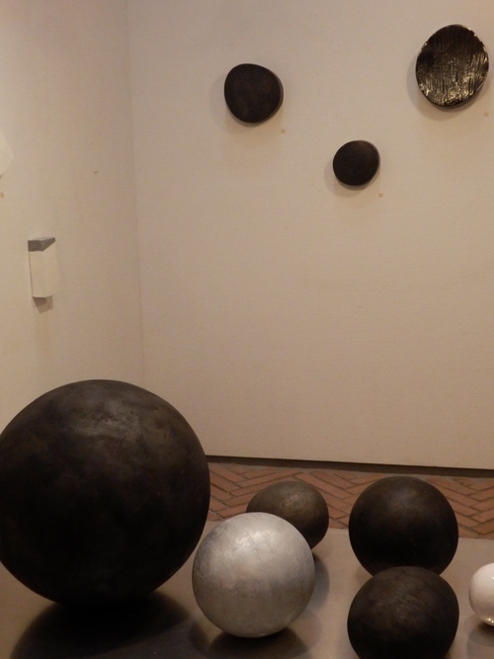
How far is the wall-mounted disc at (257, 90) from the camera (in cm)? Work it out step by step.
Edges: (253, 64), (253, 124)
Real span ≈ 22.4 cm
Span in pixels = 124 - 64 = 60 px
Focal length ≈ 860 px
Distance from the camera = focal length · real span / span in pixels = 860 · 22.4 / 60 = 321.1 cm
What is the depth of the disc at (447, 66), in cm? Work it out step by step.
Edges: (452, 24), (451, 108)
Real span ≈ 29.0 cm
Span in pixels = √((452 - 451)² + (108 - 24)²) = 84 px
Distance from the camera = focal length · real span / span in pixels = 860 · 29.0 / 84 = 296.9 cm
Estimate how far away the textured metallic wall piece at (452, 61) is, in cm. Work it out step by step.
Edges: (452, 24), (452, 108)
Real span ≈ 29.0 cm
Span in pixels = 108 - 24 = 84 px
Distance from the camera = focal length · real span / span in pixels = 860 · 29.0 / 84 = 296.9 cm
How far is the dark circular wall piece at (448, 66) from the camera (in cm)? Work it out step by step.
Edges: (452, 24), (452, 108)
Real span ≈ 29.0 cm
Span in pixels = 108 - 24 = 84 px
Distance from the camera = focal length · real span / span in pixels = 860 · 29.0 / 84 = 296.9 cm
